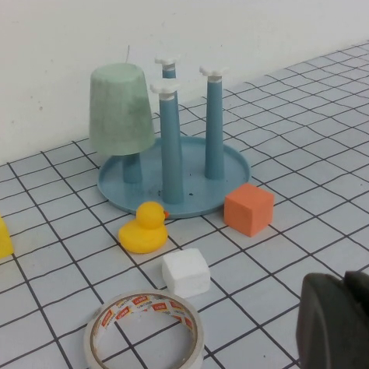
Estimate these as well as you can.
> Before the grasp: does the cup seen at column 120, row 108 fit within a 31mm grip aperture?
No.
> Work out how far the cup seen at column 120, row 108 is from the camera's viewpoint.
530mm.
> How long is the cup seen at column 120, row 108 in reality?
105mm.
